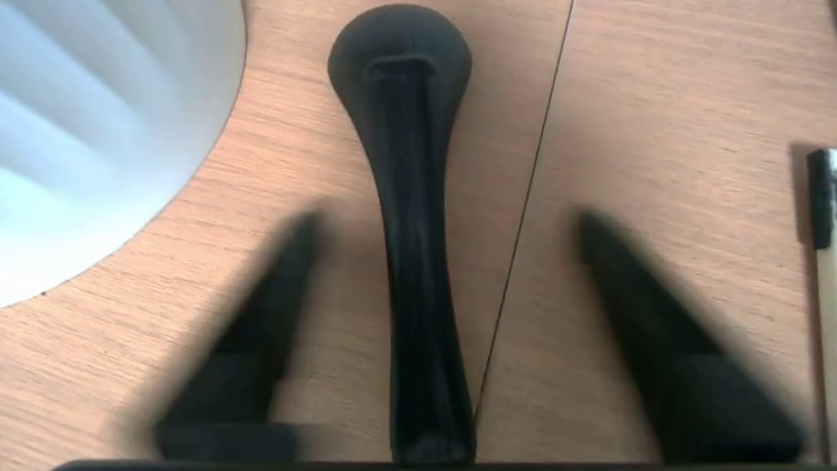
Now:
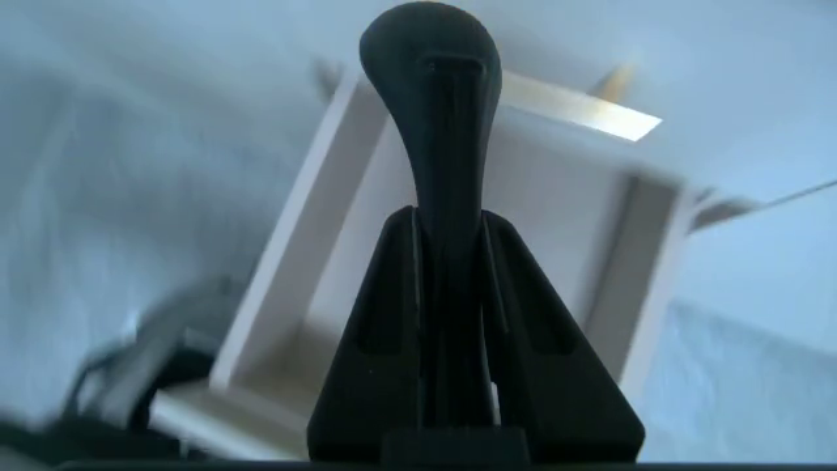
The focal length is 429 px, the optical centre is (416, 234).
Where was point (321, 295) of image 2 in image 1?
out of view
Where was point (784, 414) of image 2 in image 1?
out of view
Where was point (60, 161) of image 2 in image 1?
out of view
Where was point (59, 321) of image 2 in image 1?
out of view
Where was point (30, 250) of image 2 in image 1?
out of view
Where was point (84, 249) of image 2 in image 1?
out of view
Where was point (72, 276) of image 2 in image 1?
out of view
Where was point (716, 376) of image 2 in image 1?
out of view
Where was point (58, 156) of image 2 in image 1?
out of view
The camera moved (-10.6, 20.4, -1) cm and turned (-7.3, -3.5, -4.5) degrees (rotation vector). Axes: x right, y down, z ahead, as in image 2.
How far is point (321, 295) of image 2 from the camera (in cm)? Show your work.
Match in image 1: out of view, so can't triangulate
Depth by eye ≈ 52.8 cm
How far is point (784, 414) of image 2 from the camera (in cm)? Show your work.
Match in image 1: out of view, so can't triangulate
Depth by eye ≈ 71.6 cm
